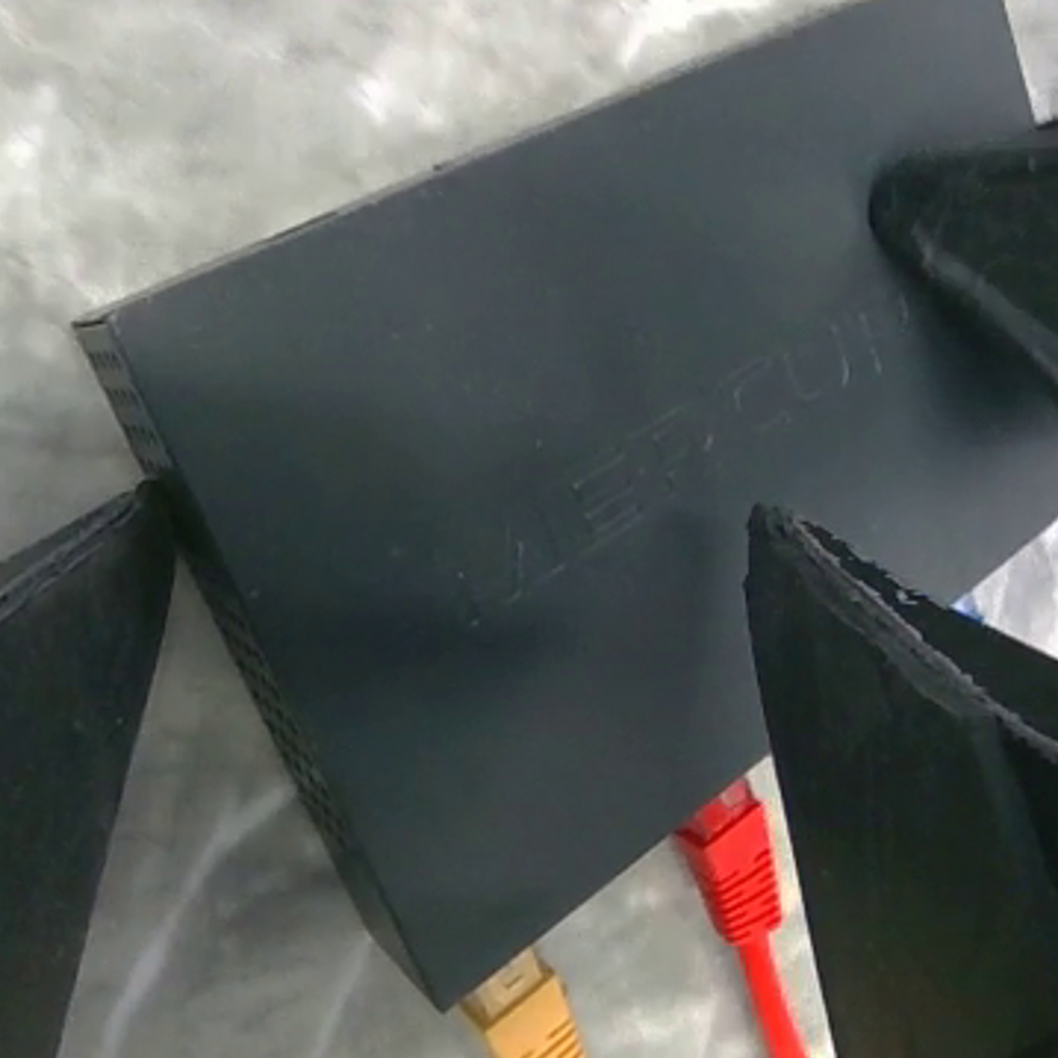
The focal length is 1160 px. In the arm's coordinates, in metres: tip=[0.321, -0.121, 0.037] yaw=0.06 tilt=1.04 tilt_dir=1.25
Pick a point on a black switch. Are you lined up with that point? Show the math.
Black switch: pixel (570, 499)
Where the gripper would land if lowered vertically: (460, 524)
Offset right in the image ≈ 0.015 m
Offset up in the image ≈ 0.003 m
Image right, in the arm's axes = (cos(yaw), sin(yaw)) = (cos(0.06), sin(0.06)) = (0.998, 0.060)
Image up, in the arm's axes = (-sin(yaw), cos(yaw)) = (-0.060, 0.998)
Move = offset right × image right + offset up × image up = 0.015 × (0.998, 0.060) + 0.003 × (-0.060, 0.998) = (0.015, 0.004) m
New position = tip + move = (0.321, -0.121) + (0.015, 0.004) = (0.336, -0.117) m
Distance to move = √(0.015² + 0.004²) = 0.016 m
Lined up (within 0.02 m)? 0.016 < 0.02, so yes
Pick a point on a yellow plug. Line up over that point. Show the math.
Yellow plug: pixel (526, 1030)
Where the gripper would land if lowered vertically: (460, 524)
Offset right in the image ≈ 0.024 m
Offset up in the image ≈ -0.080 m
Image right, in the arm's axes = (cos(yaw), sin(yaw)) = (cos(0.06), sin(0.06)) = (0.998, 0.060)
Image up, in the arm's axes = (-sin(yaw), cos(yaw)) = (-0.060, 0.998)
Move = offset right × image right + offset up × image up = 0.024 × (0.998, 0.060) + (-0.080) × (-0.060, 0.998) = (0.029, -0.078) m
New position = tip + move = (0.321, -0.121) + (0.029, -0.078) = (0.350, -0.199) m
Distance to move = √(0.029² + (-0.078)²) = 0.083 m
Lined up before moving (within 0.02 m)? 0.083 ≥ 0.02, so no
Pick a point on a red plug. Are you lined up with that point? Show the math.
Red plug: pixel (735, 859)
Where the gripper would land if lowered vertically: (460, 524)
Offset right in the image ≈ 0.063 m
Offset up in the image ≈ -0.058 m
Image right, in the arm's axes = (cos(yaw), sin(yaw)) = (cos(0.06), sin(0.06)) = (0.998, 0.060)
Image up, in the arm's axes = (-sin(yaw), cos(yaw)) = (-0.060, 0.998)
Move = offset right × image right + offset up × image up = 0.063 × (0.998, 0.060) + (-0.058) × (-0.060, 0.998) = (0.066, -0.054) m
New position = tip + move = (0.321, -0.121) + (0.066, -0.054) = (0.387, -0.175) m
Distance to move = √(0.066² + (-0.054)²) = 0.085 m
Lined up (within 0.02 m)? 0.085 ≥ 0.02, so no
